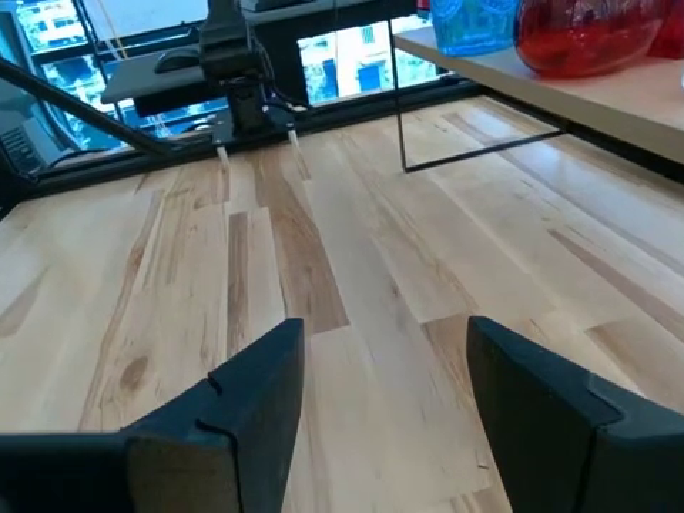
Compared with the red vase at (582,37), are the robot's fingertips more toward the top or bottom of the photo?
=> bottom
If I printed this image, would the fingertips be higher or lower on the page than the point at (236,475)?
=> higher
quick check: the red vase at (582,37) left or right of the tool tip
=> right
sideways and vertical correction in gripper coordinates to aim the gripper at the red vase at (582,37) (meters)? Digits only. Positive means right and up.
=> (0.099, 0.076)
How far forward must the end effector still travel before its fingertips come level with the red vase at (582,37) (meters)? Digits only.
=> 0.141
